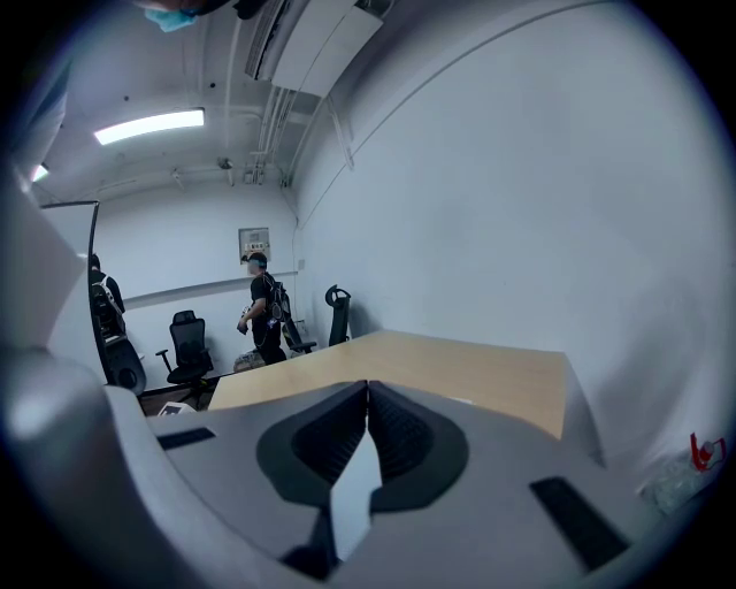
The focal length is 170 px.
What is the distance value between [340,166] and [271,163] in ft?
5.076

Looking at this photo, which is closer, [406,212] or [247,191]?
[406,212]

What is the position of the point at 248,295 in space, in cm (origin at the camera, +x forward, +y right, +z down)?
(224.4, -180.1, 2.1)

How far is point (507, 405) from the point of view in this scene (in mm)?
303

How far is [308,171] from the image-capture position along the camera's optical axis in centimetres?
194.1

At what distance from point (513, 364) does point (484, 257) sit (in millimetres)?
405

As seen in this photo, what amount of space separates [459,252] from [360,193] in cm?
87.0

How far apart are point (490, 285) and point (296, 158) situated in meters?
2.769

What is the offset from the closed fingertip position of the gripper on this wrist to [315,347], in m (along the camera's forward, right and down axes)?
(2.441, -0.856, 0.788)

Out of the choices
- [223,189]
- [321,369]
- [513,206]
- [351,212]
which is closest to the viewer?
[513,206]

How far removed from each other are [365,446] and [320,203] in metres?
2.071

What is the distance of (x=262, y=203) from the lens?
90.59 inches

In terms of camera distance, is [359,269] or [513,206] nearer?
[513,206]

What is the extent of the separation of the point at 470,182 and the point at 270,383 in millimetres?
1132

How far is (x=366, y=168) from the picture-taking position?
1.076 meters

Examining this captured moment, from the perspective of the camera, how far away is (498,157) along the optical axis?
464 millimetres

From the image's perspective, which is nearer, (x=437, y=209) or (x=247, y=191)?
(x=437, y=209)

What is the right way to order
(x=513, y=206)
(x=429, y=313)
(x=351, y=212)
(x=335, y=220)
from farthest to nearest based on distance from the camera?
(x=335, y=220)
(x=351, y=212)
(x=429, y=313)
(x=513, y=206)

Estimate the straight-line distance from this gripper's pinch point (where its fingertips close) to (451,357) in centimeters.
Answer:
62.8

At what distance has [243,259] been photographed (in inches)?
84.52

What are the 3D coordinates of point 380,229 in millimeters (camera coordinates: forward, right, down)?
(1070, 55, -411)

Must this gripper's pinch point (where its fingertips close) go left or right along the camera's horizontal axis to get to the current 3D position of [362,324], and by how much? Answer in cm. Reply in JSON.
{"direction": "left", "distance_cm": 6.4}

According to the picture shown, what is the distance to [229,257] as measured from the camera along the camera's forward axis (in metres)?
2.060

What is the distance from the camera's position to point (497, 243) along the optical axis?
1.821 ft

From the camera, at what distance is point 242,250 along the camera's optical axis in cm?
215.8

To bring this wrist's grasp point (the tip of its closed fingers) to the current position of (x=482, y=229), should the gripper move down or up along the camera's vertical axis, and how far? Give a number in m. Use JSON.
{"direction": "up", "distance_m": 0.305}

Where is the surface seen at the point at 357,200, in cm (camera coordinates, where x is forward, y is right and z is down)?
(122.1, -11.0, -70.5)
